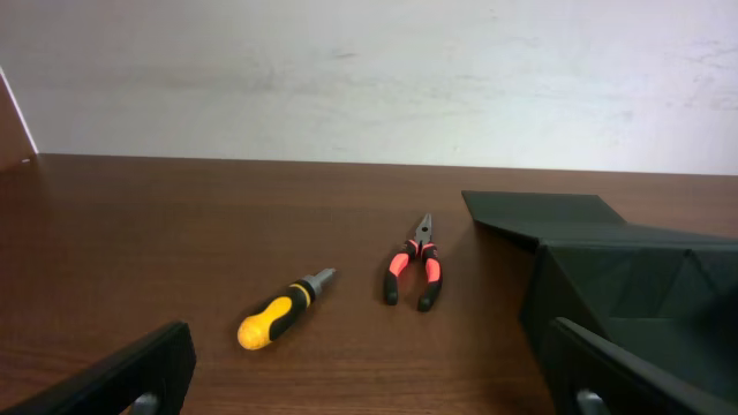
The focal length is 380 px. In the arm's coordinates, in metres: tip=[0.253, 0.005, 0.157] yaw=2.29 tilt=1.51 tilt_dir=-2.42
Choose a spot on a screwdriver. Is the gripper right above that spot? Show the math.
Screwdriver: at (268, 323)
Where the gripper would land: below the picture
Error right in the picture ≈ -0.071 m
Error up in the picture ≈ 0.135 m
Picture right, in the arm's axes = (cos(yaw), sin(yaw)) = (cos(2.29), sin(2.29)) = (-0.659, 0.752)
Picture up, in the arm's axes = (-sin(yaw), cos(yaw)) = (-0.752, -0.659)
Move = error right × picture right + error up × picture up = -0.071 × (-0.659, 0.752) + 0.135 × (-0.752, -0.659) = (-0.055, -0.142) m
Target = tip + move = (0.253, 0.005) + (-0.055, -0.142) = (0.198, -0.137) m
Length of the move = √((-0.055)² + (-0.142)²) = 0.152 m
Lined up (within 0.02 m)? 0.152 ≥ 0.02, so no
